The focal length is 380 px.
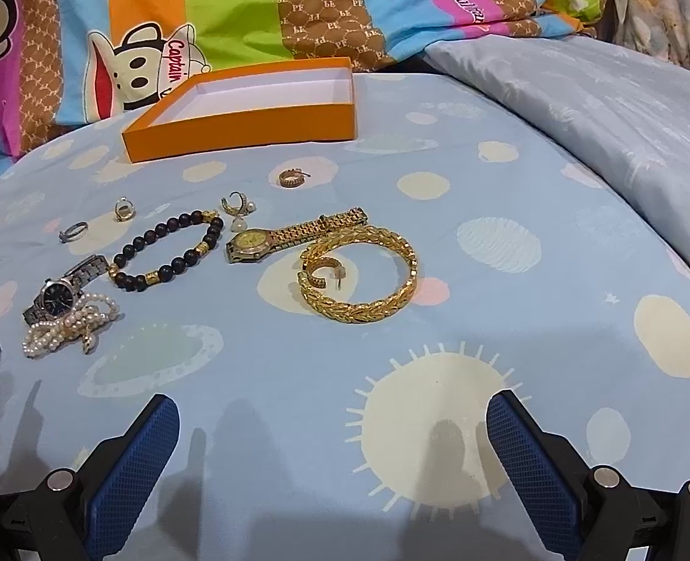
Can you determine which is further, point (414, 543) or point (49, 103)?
point (49, 103)

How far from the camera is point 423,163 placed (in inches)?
10.37

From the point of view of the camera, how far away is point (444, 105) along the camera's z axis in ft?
1.180

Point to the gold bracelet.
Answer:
(360, 272)

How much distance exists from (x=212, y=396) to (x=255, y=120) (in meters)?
0.223

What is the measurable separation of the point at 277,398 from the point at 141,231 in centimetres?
15.4

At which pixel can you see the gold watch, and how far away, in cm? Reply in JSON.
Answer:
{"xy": [292, 235], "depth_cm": 20.4}

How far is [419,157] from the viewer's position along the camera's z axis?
0.270 metres

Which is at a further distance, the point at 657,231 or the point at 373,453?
the point at 657,231

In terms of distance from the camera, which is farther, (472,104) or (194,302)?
(472,104)

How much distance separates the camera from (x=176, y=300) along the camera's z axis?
0.176 m

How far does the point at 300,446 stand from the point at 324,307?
6.2cm

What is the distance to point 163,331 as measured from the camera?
0.534 feet

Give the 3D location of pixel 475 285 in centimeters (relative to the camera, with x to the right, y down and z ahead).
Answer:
(6.2, 0.2, 17.5)

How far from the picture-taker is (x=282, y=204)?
232 millimetres

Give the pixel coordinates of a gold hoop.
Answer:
[323, 272]

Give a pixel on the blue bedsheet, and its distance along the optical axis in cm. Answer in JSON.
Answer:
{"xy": [548, 223], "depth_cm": 21.0}

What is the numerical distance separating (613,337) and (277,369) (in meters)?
0.154

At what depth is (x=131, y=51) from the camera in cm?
44.7

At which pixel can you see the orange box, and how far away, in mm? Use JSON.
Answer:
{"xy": [239, 115], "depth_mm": 276}

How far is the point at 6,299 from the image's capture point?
0.607 ft

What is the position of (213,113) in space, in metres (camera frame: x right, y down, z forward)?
(-0.143, -0.184, 0.376)
